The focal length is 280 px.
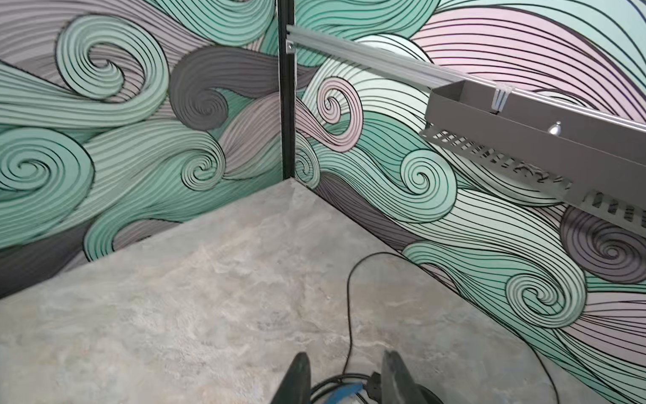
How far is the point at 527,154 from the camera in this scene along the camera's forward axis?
30.5cm

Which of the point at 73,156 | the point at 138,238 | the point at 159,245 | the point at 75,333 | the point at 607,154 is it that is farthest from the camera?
the point at 138,238

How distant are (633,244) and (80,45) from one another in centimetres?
92.6

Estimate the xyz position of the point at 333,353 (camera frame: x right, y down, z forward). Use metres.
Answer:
(0.020, 0.247, 0.496)

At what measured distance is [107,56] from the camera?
1.816ft

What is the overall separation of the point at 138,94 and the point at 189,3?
19.9 centimetres

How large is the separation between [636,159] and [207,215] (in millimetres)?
815

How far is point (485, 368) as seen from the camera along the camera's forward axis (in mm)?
481

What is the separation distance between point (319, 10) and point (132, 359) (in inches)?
28.87

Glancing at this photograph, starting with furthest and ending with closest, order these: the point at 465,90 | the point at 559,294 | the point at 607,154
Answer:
1. the point at 559,294
2. the point at 465,90
3. the point at 607,154

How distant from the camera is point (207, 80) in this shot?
68.5cm

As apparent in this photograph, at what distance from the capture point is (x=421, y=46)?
51.4cm

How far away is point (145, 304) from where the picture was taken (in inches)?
21.98

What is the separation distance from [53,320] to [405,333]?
2.032 feet

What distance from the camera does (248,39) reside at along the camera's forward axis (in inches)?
27.67

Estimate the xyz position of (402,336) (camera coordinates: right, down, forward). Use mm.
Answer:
(150, 235, 523)

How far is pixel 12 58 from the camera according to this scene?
48.4cm

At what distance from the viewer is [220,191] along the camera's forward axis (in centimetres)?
84.0

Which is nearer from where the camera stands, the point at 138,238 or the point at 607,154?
the point at 607,154

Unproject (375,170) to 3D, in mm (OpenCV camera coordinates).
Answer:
(133, -74, 701)

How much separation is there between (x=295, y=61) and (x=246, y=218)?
41.5 cm

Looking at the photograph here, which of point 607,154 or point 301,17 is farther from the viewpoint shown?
point 301,17

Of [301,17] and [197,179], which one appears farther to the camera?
[197,179]
